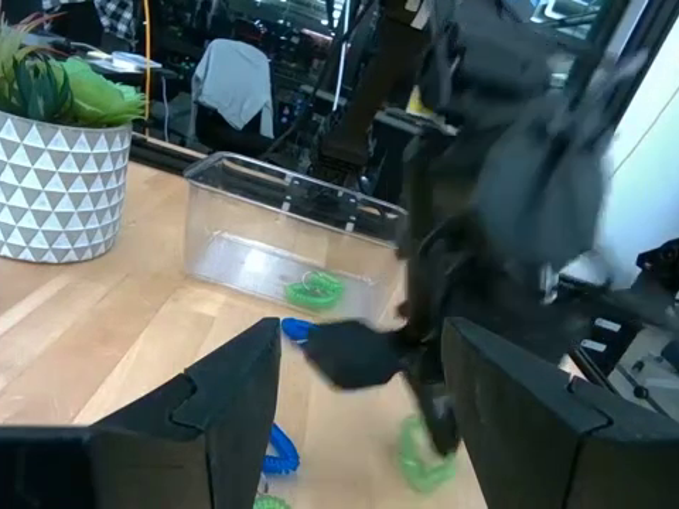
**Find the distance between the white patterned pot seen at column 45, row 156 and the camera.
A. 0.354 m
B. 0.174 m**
A.

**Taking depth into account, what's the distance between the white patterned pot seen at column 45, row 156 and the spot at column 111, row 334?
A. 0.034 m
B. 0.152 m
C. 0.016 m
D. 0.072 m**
B.

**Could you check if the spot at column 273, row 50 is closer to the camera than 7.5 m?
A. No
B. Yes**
B.

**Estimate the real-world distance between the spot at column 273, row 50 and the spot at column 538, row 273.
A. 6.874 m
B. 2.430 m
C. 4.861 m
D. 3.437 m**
D.

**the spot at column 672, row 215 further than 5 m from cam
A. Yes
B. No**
B.

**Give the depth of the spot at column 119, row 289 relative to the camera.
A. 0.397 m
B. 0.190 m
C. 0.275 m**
A.

